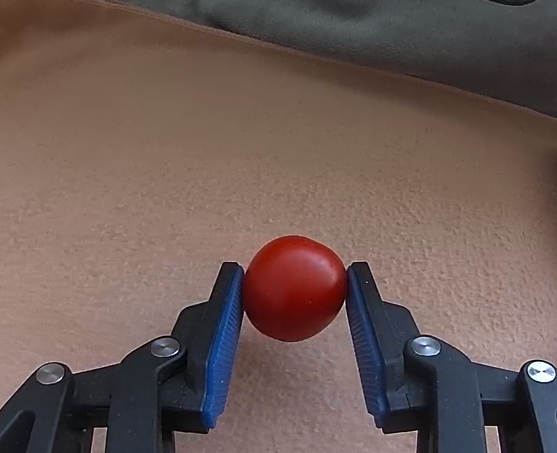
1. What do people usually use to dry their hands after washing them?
A towel
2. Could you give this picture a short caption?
A gentle robotic grip
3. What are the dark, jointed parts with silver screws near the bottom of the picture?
They are the two fingers of a gripper.
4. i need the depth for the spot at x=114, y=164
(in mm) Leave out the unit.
170
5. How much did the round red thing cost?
Can't tell from the photo.
